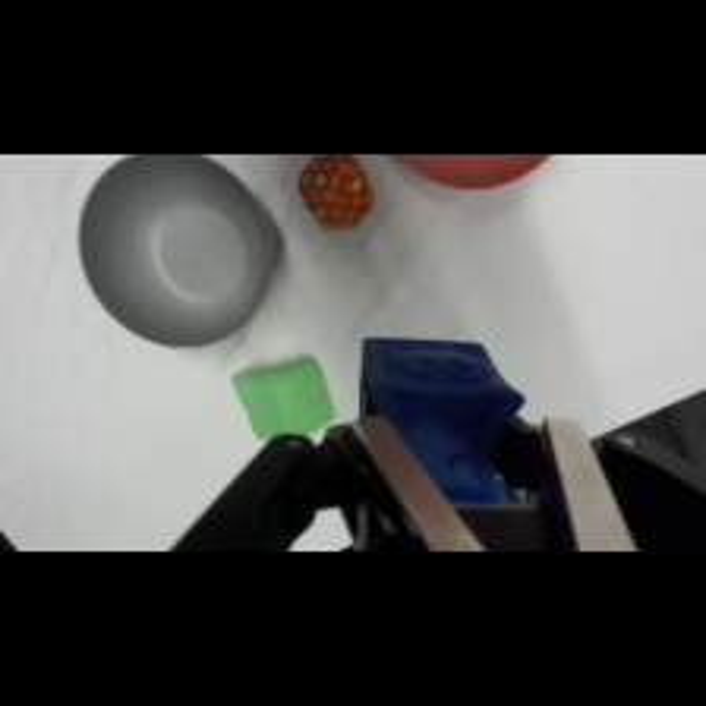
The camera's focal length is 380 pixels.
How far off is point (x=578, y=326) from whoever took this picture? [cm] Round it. It's 42 centimetres away.
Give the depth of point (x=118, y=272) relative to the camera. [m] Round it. 0.37 metres.
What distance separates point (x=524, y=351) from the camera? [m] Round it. About 0.43 metres.
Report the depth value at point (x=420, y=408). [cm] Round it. The depth is 13 centimetres.
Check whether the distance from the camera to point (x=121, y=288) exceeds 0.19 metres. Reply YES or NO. YES
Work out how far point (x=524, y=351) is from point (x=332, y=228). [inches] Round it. I get 10 inches.
